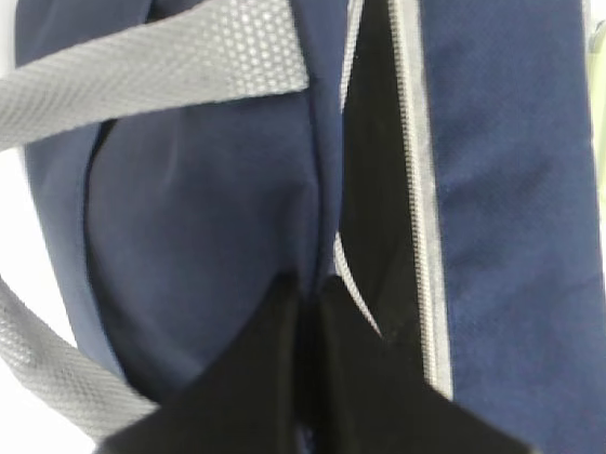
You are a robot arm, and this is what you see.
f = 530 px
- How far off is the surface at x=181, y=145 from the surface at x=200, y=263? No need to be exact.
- They're about 1 in apart.
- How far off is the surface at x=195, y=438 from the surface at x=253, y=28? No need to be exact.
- They're about 3 in apart.
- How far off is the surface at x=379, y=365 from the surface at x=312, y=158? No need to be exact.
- They're about 2 in apart.
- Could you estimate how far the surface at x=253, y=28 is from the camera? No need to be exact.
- Depth: 4 in.
